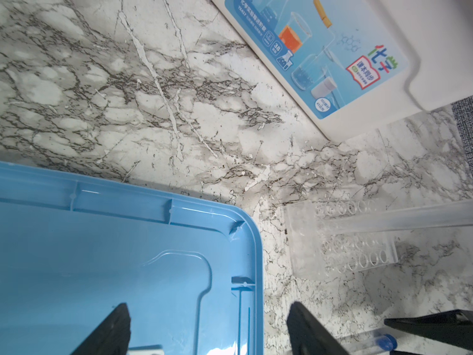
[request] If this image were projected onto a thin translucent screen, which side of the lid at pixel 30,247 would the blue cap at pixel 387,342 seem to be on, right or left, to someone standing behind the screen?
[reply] left
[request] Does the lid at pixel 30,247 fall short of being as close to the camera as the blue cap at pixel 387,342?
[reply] no
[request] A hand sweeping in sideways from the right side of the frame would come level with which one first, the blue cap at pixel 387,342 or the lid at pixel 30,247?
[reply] the blue cap
